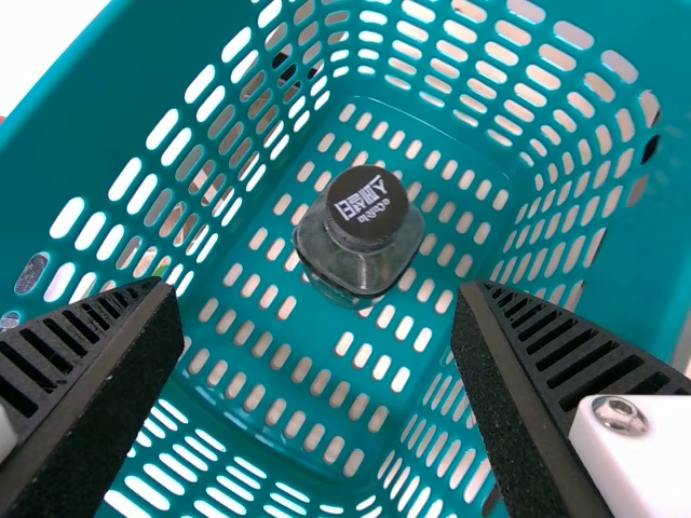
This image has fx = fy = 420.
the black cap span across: 3.8 centimeters.
